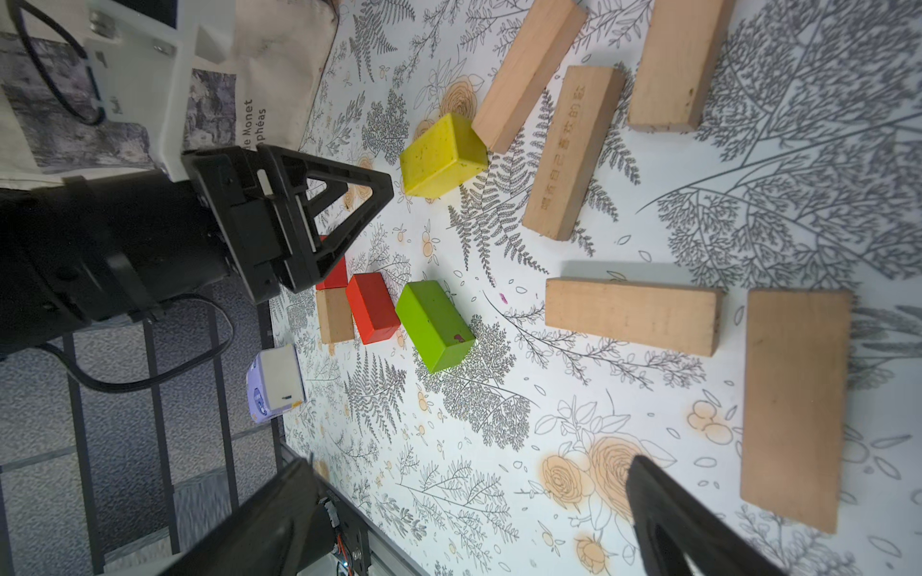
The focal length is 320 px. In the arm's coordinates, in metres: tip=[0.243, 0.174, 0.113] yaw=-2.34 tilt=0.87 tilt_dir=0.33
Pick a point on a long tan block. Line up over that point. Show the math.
Long tan block: pixel (634, 317)
Going straight down, the gripper lands at: (617, 378)
Error right in the image: about 0.012 m
Error up in the image: about 0.034 m
Image right, in the arm's axes = (cos(yaw), sin(yaw)) = (cos(-2.34), sin(-2.34)) = (-0.696, -0.718)
Image up, in the arm's axes = (-sin(yaw), cos(yaw)) = (0.718, -0.696)
Move = error right * image right + error up * image up = 0.012 * (-0.696, -0.718) + 0.034 * (0.718, -0.696) = (0.016, -0.032) m
New position = tip + move = (0.243, 0.174) + (0.016, -0.032) = (0.259, 0.142) m
Distance to move = sqrt(0.016^2 + (-0.032)^2) = 0.036 m
Lined up already (within 0.02 m)? 0.036 >= 0.02, so no
